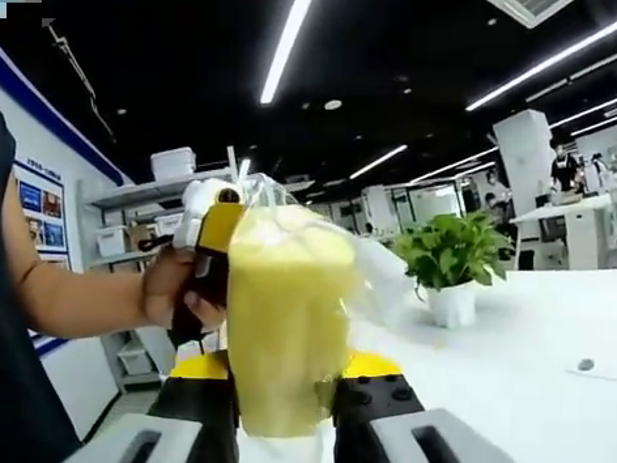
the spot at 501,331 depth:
54 cm
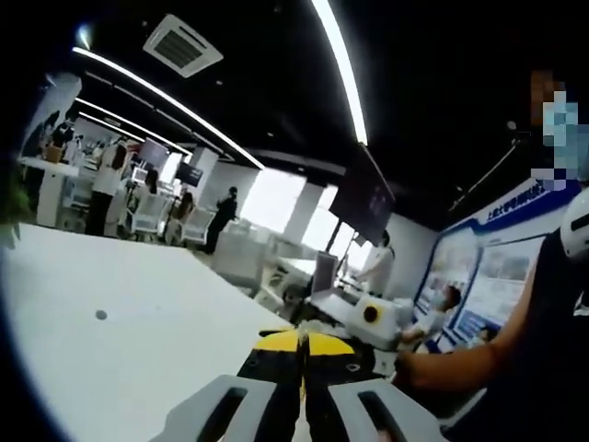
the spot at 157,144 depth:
214 cm
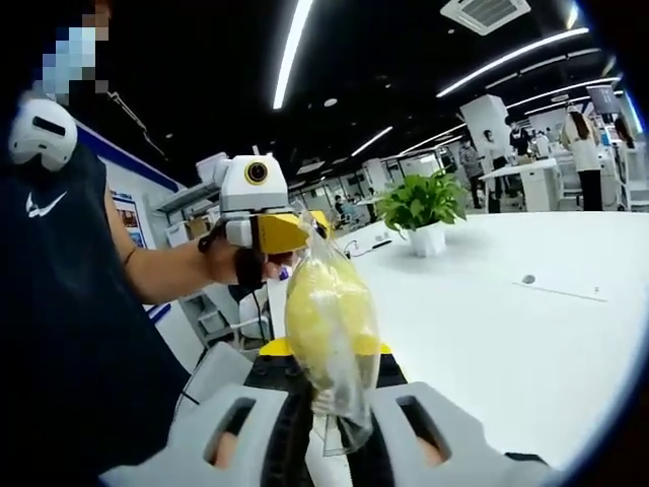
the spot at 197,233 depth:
207 cm
